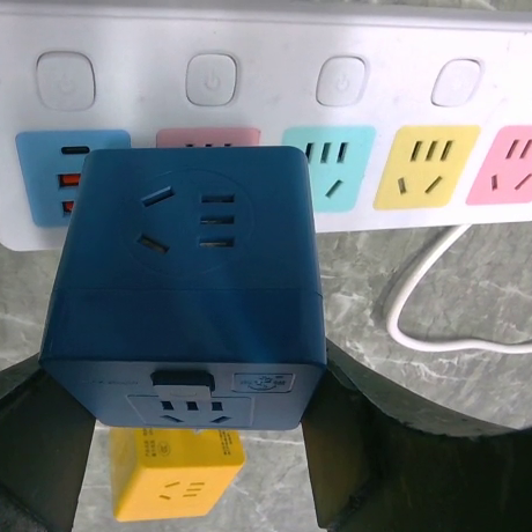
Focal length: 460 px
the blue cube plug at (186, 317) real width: 5.6 centimetres
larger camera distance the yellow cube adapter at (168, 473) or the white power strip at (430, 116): the yellow cube adapter
